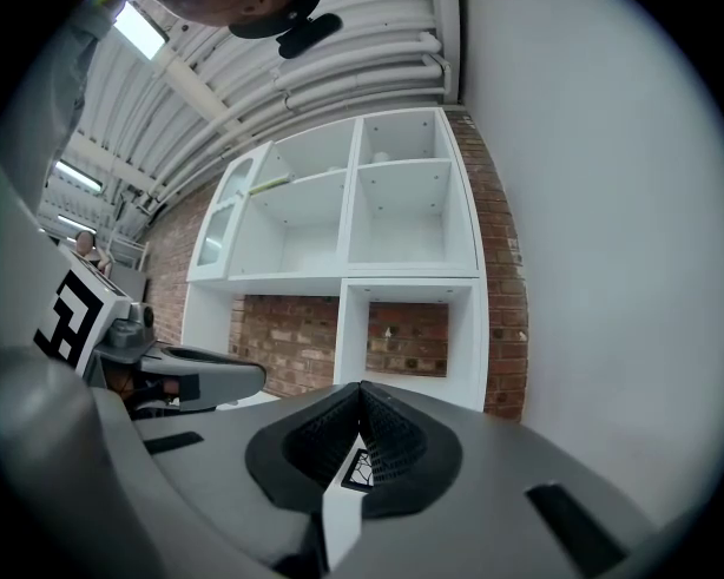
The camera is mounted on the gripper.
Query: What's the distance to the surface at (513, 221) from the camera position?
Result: 24.2 in.
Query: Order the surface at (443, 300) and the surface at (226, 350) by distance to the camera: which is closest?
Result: The surface at (443, 300).
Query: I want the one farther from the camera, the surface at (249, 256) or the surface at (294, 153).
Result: The surface at (294, 153).
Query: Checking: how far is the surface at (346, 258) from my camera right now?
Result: 15.6 in.
